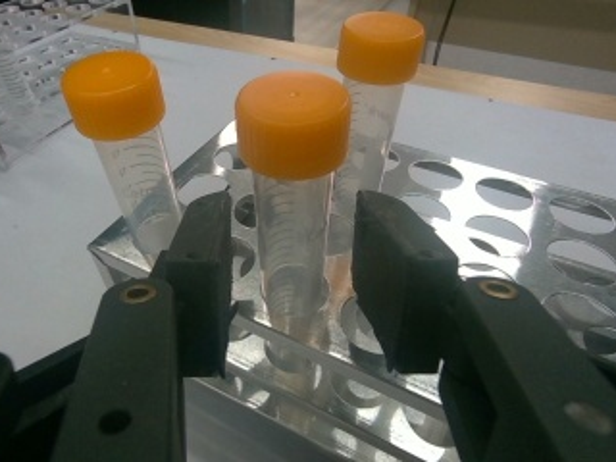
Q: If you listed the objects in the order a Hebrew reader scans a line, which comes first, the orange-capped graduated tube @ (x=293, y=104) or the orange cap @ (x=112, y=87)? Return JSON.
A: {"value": "the orange-capped graduated tube"}
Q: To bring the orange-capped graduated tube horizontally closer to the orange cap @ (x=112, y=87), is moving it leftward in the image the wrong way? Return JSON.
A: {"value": "no"}
